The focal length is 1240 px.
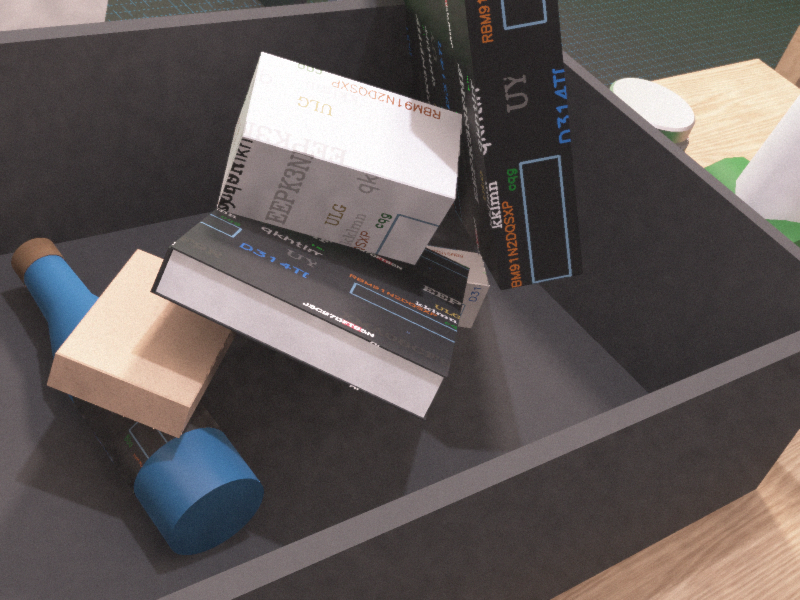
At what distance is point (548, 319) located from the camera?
962mm

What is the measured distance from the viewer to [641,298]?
91.5cm

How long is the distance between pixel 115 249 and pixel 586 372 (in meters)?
0.354

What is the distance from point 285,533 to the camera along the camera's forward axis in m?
0.731

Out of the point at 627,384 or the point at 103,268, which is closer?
the point at 103,268

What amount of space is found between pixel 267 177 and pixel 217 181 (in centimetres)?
21.8

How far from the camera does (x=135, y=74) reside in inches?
31.63

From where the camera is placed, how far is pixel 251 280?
2.135 ft

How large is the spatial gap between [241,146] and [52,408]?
202mm

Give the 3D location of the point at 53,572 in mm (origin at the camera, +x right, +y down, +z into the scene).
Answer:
(-185, 146, 666)

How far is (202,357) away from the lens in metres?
0.696

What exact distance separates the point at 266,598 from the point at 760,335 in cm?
46.1

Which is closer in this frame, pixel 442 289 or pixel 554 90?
pixel 554 90

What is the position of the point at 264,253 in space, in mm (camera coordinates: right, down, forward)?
(-76, -26, 701)

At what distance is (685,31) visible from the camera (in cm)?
385.3

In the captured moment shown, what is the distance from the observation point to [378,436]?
81.3 centimetres

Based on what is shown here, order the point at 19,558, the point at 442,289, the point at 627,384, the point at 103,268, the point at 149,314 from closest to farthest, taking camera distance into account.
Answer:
1. the point at 19,558
2. the point at 149,314
3. the point at 442,289
4. the point at 103,268
5. the point at 627,384

